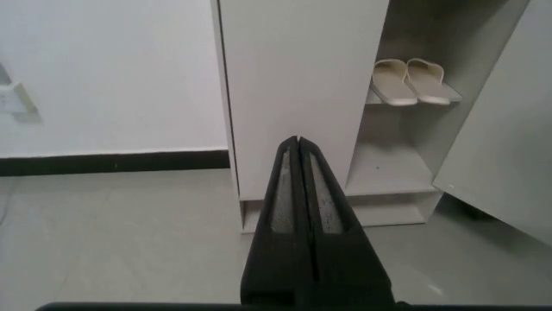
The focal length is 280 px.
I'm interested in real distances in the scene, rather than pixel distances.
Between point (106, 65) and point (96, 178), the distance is 17.1 inches.
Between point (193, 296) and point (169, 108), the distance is 21.9 inches.
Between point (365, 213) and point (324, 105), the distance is 17.5 inches.
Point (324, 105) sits 22.5 inches from the camera.
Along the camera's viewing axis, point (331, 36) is 19.0 inches out.
